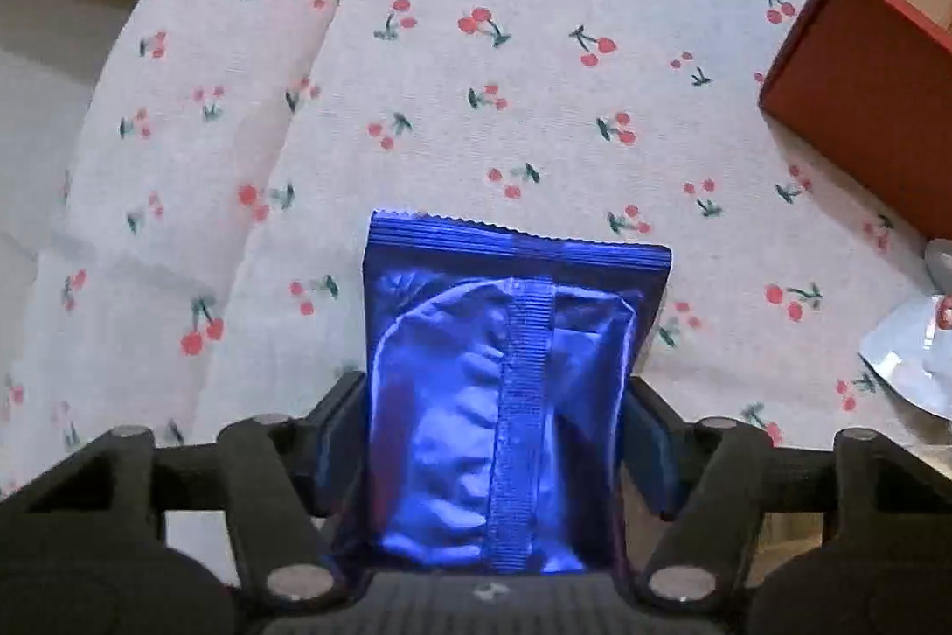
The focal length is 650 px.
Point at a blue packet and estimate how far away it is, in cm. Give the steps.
Location: (505, 401)
Edge pixels: (365, 385), (620, 419)
Size in the image = √((620 − 365)² + (419 − 385)²) = 257 px
Real size ≈ 5.2 cm
Depth = focal length × real size ÷ size in the image = 650 × 5.2 ÷ 257 = 13.2 cm
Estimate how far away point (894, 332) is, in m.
0.168
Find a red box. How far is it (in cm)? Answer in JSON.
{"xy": [948, 120], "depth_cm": 14.0}
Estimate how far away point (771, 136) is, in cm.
19.1
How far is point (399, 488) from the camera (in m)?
0.121
